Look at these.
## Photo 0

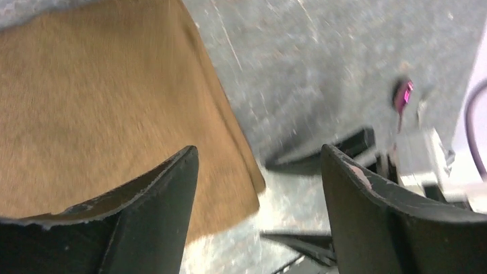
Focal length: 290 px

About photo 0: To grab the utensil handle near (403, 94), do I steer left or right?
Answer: right
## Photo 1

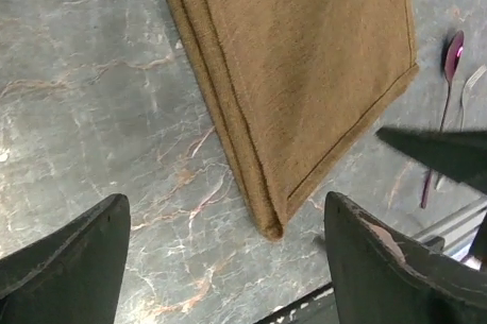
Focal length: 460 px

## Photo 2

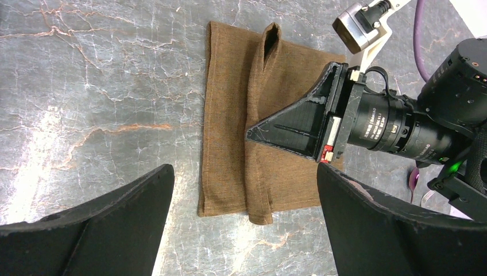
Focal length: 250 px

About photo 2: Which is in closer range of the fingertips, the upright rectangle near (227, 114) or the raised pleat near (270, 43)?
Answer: the upright rectangle
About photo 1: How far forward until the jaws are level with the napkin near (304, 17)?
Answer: 19 centimetres
